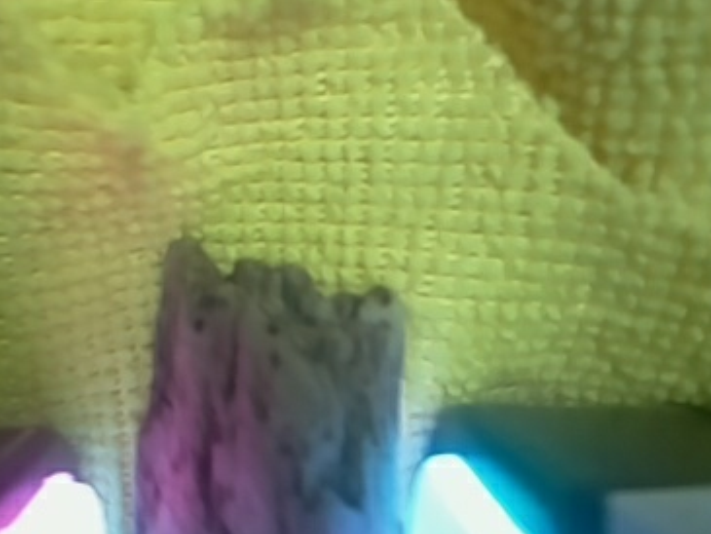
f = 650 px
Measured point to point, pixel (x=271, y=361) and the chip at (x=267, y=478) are one centimetre apart.
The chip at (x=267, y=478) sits five centimetres from the camera.
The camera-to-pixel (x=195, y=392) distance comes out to five centimetres.
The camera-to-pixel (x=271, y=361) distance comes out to five centimetres.
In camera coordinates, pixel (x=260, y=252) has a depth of five centimetres.
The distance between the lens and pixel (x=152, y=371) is five centimetres.
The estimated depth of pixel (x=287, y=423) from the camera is five centimetres.
